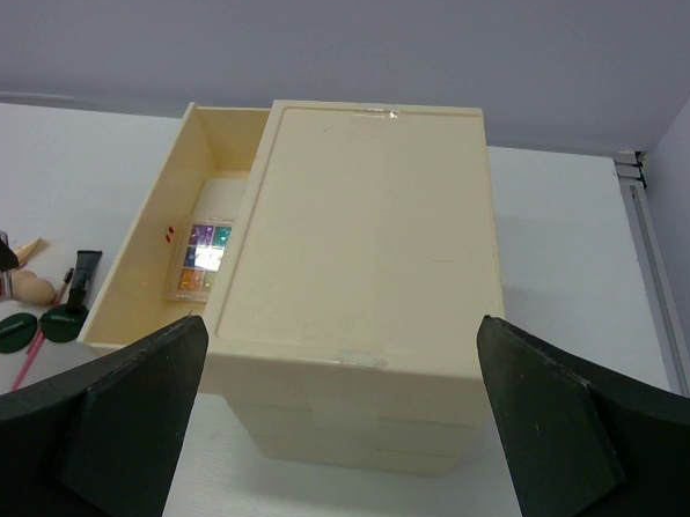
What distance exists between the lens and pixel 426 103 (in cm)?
68.4

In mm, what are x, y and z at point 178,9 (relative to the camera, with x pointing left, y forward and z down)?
(232, 630, -348)

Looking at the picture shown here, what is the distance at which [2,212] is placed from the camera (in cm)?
62.9

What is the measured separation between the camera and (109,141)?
71.2 centimetres

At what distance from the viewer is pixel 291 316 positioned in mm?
255

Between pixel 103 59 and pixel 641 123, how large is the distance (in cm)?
82.1

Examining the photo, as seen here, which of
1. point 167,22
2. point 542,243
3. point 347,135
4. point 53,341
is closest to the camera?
point 347,135

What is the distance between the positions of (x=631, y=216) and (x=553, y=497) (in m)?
0.64

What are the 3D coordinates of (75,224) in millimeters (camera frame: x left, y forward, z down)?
(367, 612, -46)

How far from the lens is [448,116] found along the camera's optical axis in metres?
0.35

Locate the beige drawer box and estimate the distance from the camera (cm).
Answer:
(366, 277), 26.9 cm

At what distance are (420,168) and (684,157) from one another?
18.91 inches

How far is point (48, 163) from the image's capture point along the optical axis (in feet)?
2.25

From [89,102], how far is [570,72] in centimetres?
76.9

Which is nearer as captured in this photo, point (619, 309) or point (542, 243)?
point (619, 309)

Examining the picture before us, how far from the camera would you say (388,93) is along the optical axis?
26.80 inches

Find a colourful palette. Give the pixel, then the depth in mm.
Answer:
(205,258), 346 mm

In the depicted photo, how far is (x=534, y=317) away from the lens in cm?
51.8

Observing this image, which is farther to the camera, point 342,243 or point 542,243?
point 542,243
